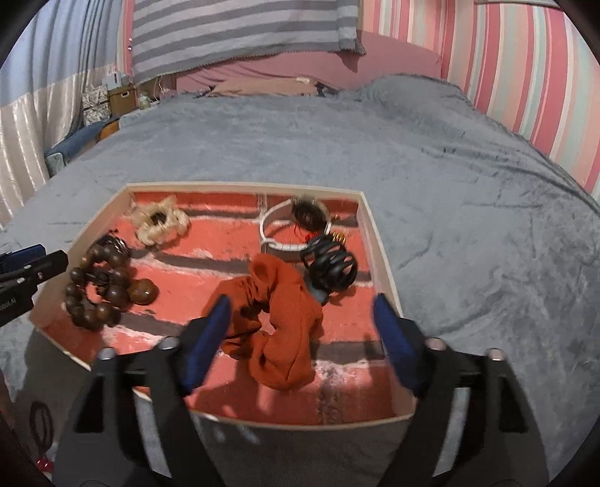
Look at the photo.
Which is farther out, the surface at (143,200) or the tray located at (375,240)?
the surface at (143,200)

Estimate how far the surface at (243,388) lies from the tray located at (375,240) in the physical scene. Give it in centimetres.
approximately 16.9 cm

Of the two, the surface at (280,134) and the surface at (243,388), which one is farther back?
the surface at (280,134)

how about the surface at (194,155), is it farther than 74 cm from the camera
Reply YES or NO.
NO

